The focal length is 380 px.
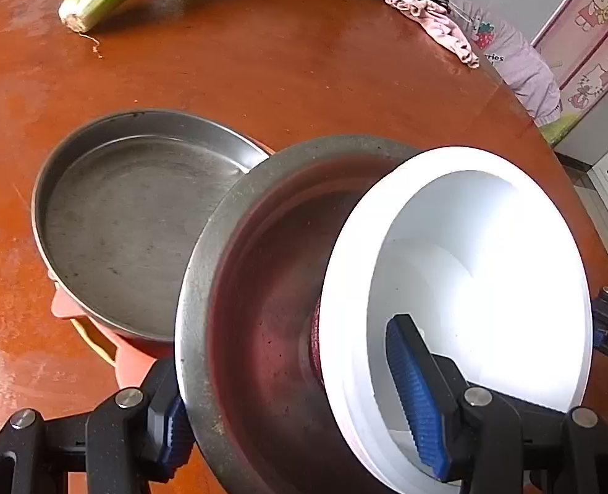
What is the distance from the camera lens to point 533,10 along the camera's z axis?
3.846 feet

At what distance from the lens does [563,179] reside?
18.54 inches

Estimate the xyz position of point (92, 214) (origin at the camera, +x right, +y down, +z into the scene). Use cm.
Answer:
(-10.3, -1.4, 16.4)

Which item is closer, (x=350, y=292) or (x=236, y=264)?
(x=350, y=292)

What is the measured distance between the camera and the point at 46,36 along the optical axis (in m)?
0.260

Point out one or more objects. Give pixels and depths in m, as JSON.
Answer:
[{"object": "white bowl", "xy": [466, 287], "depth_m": 0.147}]

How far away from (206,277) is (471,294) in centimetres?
10.9

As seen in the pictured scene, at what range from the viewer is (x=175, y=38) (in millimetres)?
315

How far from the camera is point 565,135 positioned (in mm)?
2032

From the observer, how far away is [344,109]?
340 mm

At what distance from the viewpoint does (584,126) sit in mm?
1969

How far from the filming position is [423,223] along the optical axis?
0.133 meters

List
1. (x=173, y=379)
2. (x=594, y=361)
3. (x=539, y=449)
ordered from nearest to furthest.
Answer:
1. (x=539, y=449)
2. (x=173, y=379)
3. (x=594, y=361)

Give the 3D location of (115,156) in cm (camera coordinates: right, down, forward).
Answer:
(-10.4, -4.8, 18.6)

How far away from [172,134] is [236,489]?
0.189 metres

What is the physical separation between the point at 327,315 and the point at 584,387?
0.364 feet

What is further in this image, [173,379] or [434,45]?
[434,45]

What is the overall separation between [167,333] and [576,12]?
198.4 centimetres
